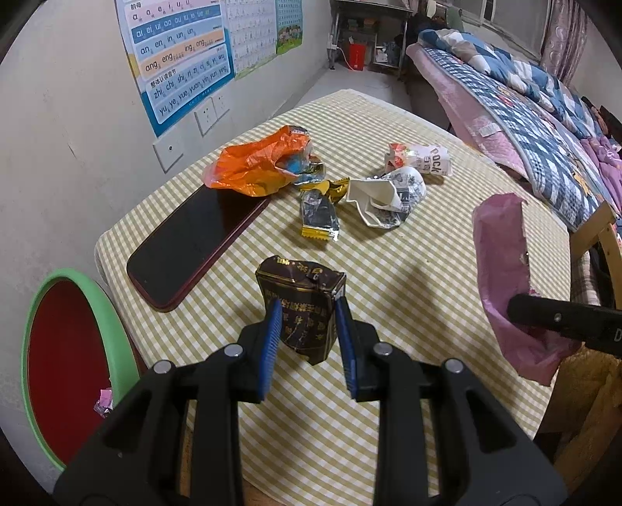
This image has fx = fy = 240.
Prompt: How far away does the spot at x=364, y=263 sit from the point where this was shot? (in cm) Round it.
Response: Roughly 21 cm.

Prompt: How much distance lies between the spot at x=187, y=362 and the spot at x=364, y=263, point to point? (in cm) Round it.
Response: Best guess: 18 cm.

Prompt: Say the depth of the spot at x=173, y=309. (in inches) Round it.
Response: 7 in from the camera.

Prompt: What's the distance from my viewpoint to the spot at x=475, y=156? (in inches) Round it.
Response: Looks like 13 in.

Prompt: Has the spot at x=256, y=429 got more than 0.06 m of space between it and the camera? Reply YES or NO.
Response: YES

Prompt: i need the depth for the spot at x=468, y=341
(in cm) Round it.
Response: I'd estimate 17 cm.

